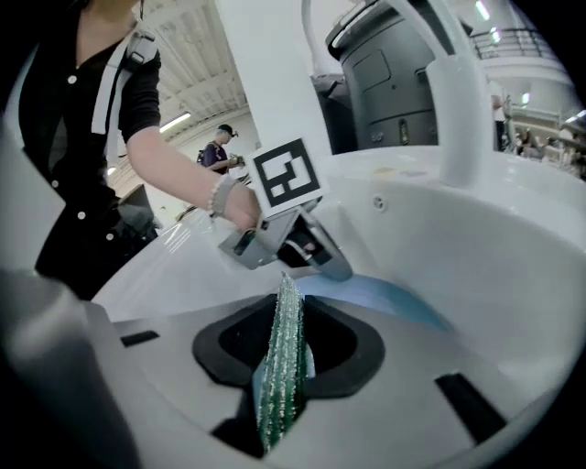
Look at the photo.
camera depth of the plate at [385, 298]: 14.5 centimeters.
range to the spot at pixel [299, 159]: 11.5 centimeters.
the spot at pixel [406, 151] depth from viewpoint: 17.7 centimeters.
